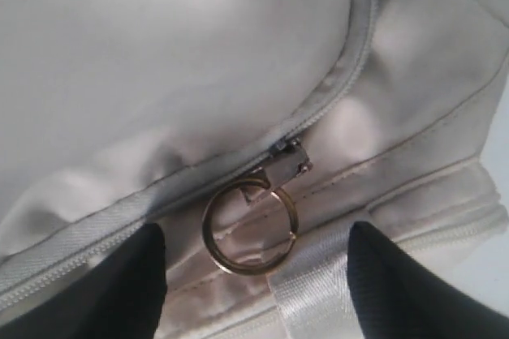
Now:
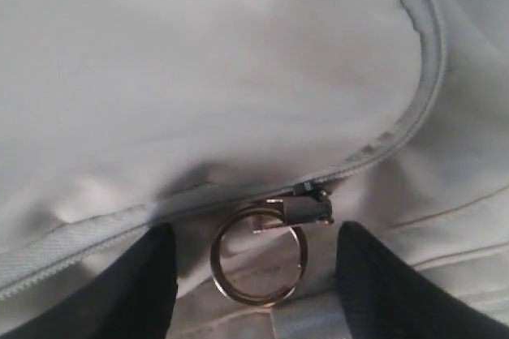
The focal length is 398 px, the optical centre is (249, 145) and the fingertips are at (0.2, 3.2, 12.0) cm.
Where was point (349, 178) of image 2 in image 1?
[317, 121]
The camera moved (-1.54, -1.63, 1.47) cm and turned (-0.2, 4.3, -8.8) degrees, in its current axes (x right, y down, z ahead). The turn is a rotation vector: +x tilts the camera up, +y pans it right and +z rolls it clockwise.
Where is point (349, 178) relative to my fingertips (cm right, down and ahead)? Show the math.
Same point in image 1: (317, 121)
Lens distortion: small
With the camera's turn undone = (317, 121) rotated by (0.2, -4.3, 8.8) degrees = (290, 128)
Disparity in x = 290 - 349 = -59 px
Pixels from centre = 290 - 249 = 41 px
Depth = (focal length * move right - pixels from centre * move ahead) / disparity = (398 * (-1.54) - 41 * 1.47) / (-59) = (-612.92 - 60.27) / (-59) = -673.19 / (-59) = 11.4 cm
Right of the camera = (x - centre x) * depth / focal length = (349 - 249) * 11.4 / 398 = 2.9 cm
Down from the camera = (y - centre y) * depth / focal length = (178 - 145) * 11.4 / 398 = 0.9 cm
From the fingertips = (right, down, depth) - fingertips = (2.9, 0.9, 11.4) - (0.2, 3.2, 12.0) = (2.7, -2.3, -0.6) cm
Between the fingers? no
